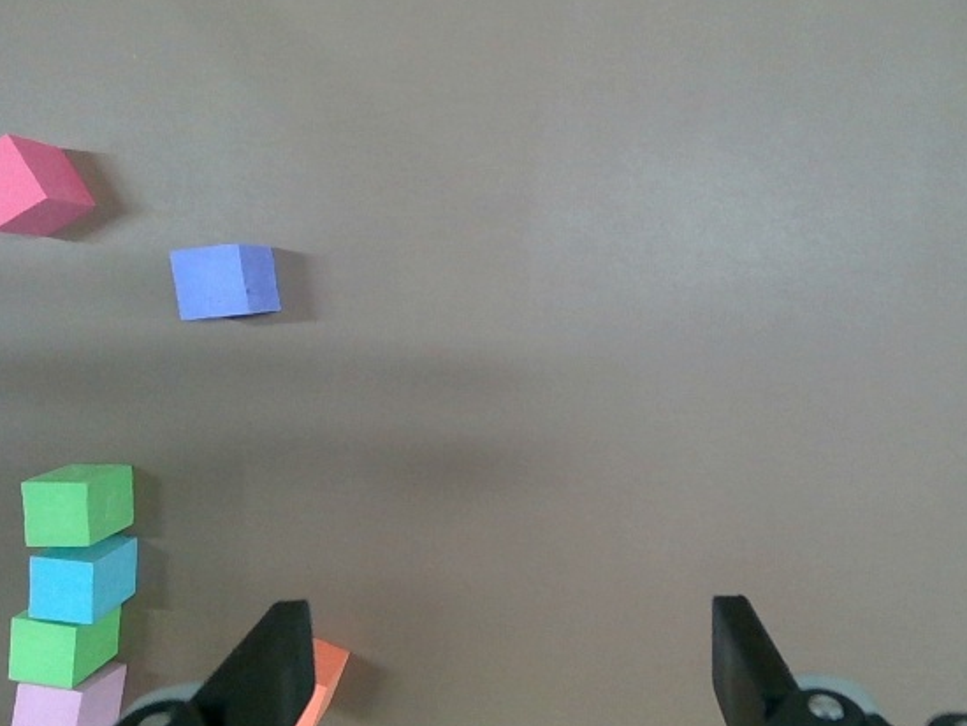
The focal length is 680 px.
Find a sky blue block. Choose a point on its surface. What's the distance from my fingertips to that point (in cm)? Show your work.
Where the fingertips would meet: at (515, 607), depth ≈ 16.4 cm
Sky blue block: at (81, 584), depth ≈ 59.9 cm
Ahead = object depth − fingertip depth = 59.9 − 16.4 = 43.5 cm
Right of the fingertips ≈ -41.5 cm
Down from the fingertips ≈ 14.0 cm
Straight-line distance = √(ahead² + right² + down²) = √(43.5² + (-41.5)² + 14.0²) = 61.7 cm
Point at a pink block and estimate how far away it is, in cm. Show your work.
Location: (41, 194)
Edge pixels: (43, 143), (43, 234)
Size in the image = 234 − 143 = 91 px
True size ≈ 8.1 cm
Distance from the camera = focal length × true size / size in the image = 680 × 8.1 / 91 = 60.5 cm
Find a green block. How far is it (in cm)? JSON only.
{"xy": [76, 505], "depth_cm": 59.5}
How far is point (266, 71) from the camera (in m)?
0.606
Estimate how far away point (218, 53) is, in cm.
60.7
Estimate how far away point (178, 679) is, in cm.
68.4
